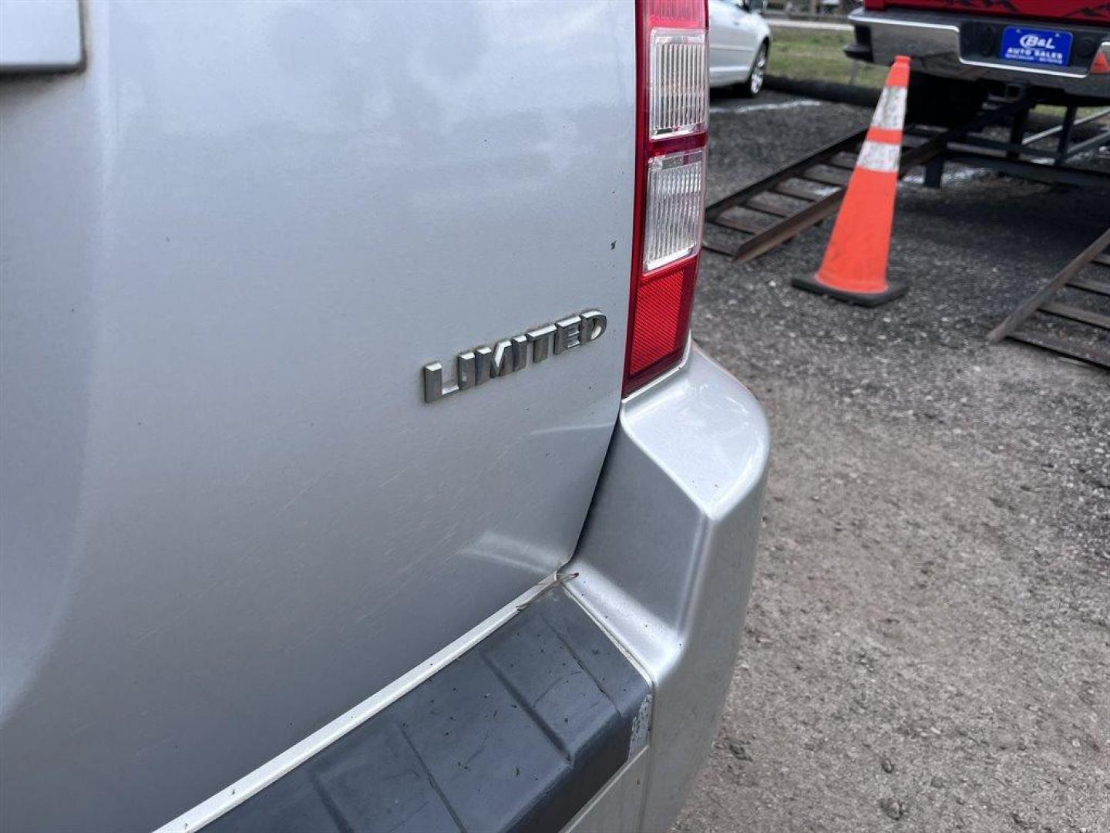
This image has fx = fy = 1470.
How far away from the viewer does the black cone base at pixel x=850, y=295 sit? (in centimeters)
From where the picture was taken, the black cone base at pixel x=850, y=295 is about 422.9 cm away.
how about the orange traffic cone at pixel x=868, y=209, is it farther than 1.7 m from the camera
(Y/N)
Y
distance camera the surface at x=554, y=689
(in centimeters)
From where the picture was taken, the surface at x=554, y=689 is about 221.5 cm away.
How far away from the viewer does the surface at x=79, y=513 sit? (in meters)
The surface at x=79, y=513 has a depth from the camera of 1.979 m.
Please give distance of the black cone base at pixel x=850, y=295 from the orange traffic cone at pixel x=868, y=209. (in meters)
As the crow flies, the black cone base at pixel x=850, y=295 to the orange traffic cone at pixel x=868, y=209 is 0.252 m.
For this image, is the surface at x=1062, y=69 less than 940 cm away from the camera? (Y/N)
Y
